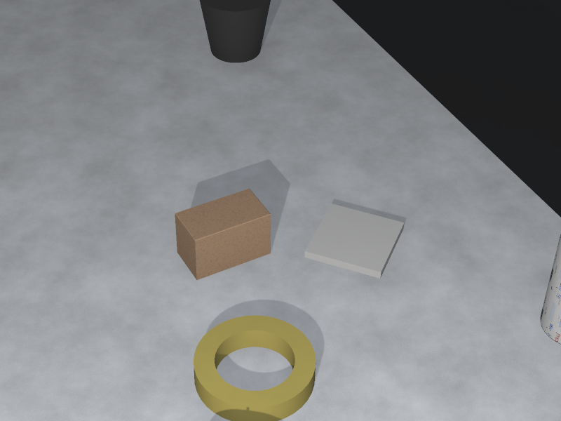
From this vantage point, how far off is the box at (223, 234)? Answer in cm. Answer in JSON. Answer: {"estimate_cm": 113.4}
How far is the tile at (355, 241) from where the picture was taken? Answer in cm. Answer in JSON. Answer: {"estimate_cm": 119.4}
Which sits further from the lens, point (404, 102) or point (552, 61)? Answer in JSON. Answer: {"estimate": "point (552, 61)"}
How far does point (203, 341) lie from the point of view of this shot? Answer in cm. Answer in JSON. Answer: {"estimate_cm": 105.9}
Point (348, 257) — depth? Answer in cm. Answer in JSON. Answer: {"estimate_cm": 117.3}
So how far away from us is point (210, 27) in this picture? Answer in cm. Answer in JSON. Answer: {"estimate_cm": 144.3}
